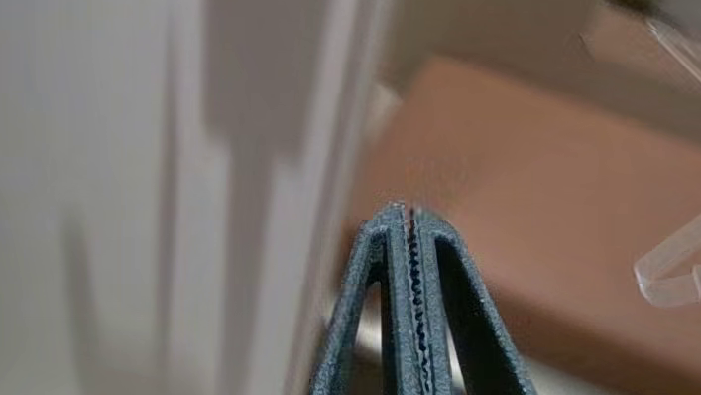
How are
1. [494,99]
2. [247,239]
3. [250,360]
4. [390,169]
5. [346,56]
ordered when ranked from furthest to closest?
[494,99] → [390,169] → [250,360] → [247,239] → [346,56]

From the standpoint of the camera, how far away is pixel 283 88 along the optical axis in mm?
402

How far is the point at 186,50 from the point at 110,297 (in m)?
0.311

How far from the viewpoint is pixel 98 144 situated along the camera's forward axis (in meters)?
0.497

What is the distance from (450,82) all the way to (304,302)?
49.5 centimetres

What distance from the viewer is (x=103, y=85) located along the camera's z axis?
0.457 metres

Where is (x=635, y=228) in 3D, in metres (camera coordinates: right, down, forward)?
(0.328, 0.037, 0.744)

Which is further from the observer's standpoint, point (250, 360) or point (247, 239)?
point (250, 360)

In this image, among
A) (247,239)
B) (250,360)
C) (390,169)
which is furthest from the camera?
(390,169)

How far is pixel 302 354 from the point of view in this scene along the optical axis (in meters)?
0.579

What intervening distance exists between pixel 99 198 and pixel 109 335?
19.8cm

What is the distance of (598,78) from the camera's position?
37.42 inches

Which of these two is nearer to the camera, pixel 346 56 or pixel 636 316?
pixel 346 56

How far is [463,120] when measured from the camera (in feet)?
2.798

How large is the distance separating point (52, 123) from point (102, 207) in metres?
0.081

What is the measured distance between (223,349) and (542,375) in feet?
1.122

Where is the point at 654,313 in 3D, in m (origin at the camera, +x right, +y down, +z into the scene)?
(0.309, 0.119, 0.646)

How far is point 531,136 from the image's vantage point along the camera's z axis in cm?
85.5

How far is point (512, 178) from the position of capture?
0.775m

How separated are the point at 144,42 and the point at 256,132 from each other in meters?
0.091

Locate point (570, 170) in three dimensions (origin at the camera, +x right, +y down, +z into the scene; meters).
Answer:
(0.273, -0.033, 0.810)

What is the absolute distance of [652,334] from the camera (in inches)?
24.61
